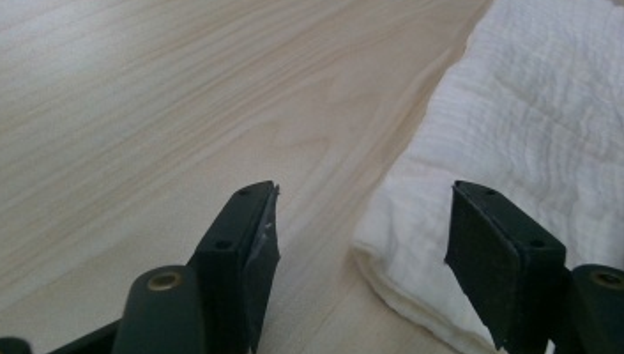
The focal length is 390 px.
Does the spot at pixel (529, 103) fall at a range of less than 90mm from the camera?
no
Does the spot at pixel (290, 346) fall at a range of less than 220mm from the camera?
yes
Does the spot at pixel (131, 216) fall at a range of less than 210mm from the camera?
yes
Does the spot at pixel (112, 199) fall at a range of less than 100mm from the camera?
no
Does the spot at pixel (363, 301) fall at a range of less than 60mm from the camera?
no
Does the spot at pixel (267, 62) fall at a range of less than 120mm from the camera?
no
